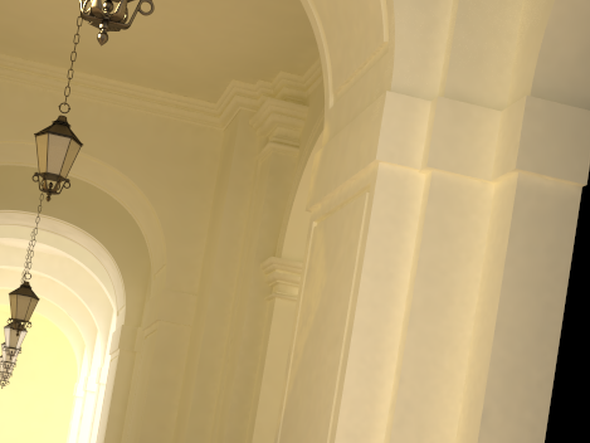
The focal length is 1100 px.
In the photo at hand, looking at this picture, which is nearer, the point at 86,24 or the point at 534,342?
the point at 534,342

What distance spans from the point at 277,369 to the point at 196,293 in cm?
248

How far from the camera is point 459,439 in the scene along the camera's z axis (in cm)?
646

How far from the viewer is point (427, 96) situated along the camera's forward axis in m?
6.99

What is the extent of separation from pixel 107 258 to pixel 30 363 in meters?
21.7

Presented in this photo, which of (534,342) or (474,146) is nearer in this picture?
(534,342)

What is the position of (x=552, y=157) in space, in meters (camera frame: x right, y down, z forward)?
(1.47, -0.34, 6.63)

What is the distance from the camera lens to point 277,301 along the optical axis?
13129 mm

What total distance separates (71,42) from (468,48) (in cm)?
806

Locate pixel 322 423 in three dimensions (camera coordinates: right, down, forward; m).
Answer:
(0.18, 1.23, 6.73)

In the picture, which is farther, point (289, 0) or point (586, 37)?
point (289, 0)

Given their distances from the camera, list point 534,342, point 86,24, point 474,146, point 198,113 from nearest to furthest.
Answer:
point 534,342 < point 474,146 < point 86,24 < point 198,113

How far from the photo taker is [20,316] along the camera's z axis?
671 inches

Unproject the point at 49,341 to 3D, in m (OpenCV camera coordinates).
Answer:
(-9.11, 4.39, 40.38)

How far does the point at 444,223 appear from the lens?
22.2 ft

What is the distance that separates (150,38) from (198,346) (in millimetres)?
3810

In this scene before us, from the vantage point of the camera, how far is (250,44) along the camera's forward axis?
13339mm

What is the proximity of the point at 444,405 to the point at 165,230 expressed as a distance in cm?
901

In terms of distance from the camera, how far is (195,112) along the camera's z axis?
50.6 feet

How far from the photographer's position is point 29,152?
1544cm

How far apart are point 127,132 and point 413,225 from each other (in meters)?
9.01

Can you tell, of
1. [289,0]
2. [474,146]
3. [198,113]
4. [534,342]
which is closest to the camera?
[534,342]

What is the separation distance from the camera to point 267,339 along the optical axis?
13095 mm
